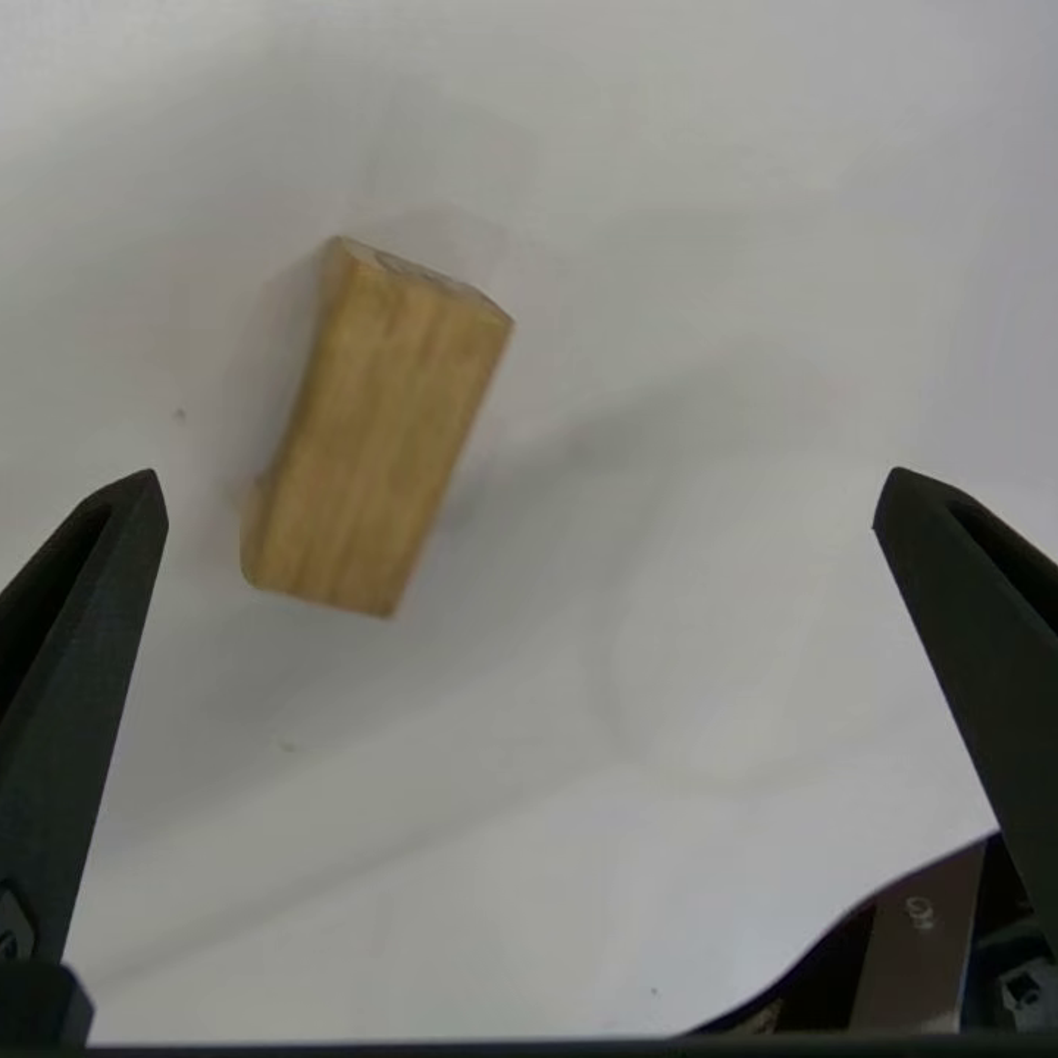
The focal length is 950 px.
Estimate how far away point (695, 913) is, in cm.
28.1
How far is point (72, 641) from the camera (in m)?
0.09
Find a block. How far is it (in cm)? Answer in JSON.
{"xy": [376, 426], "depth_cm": 15.9}
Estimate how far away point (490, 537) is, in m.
0.21
